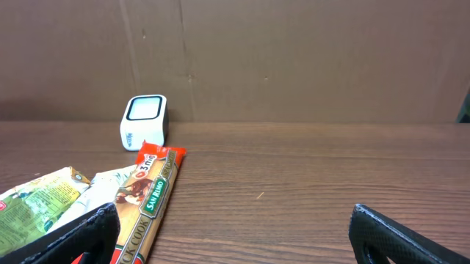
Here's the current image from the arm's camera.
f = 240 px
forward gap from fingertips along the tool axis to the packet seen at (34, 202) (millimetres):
145
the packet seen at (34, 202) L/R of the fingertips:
left
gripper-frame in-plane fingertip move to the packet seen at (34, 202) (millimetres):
235 to the left and 122 down
